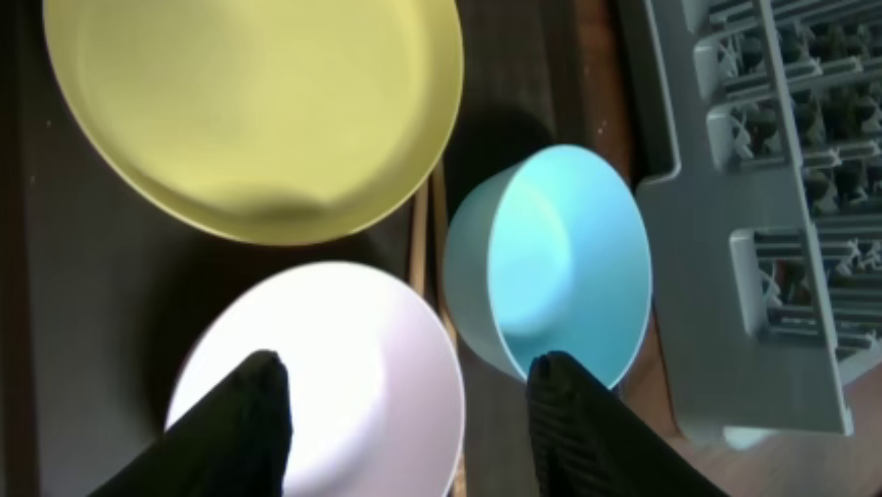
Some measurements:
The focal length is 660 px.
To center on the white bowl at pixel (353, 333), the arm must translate left.
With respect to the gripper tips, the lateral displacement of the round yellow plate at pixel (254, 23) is 7 cm to the left.
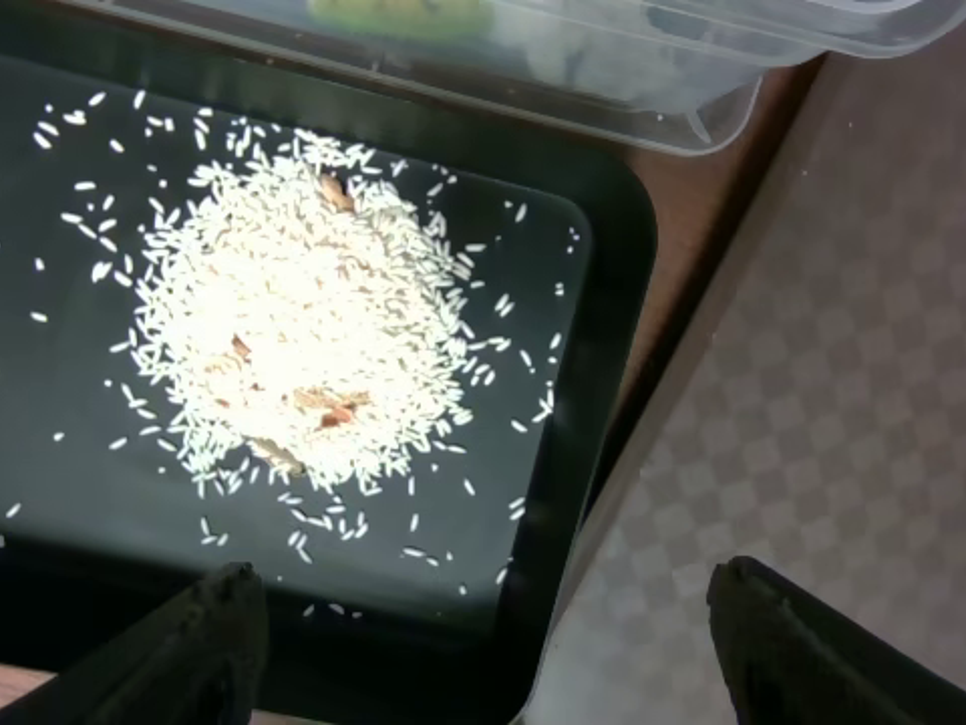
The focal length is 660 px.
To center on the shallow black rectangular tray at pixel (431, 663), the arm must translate left.
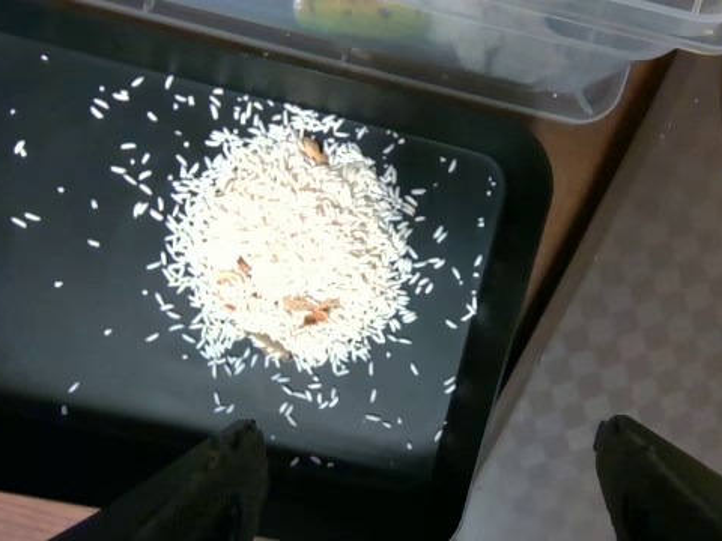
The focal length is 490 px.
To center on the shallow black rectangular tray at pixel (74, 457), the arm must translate left.
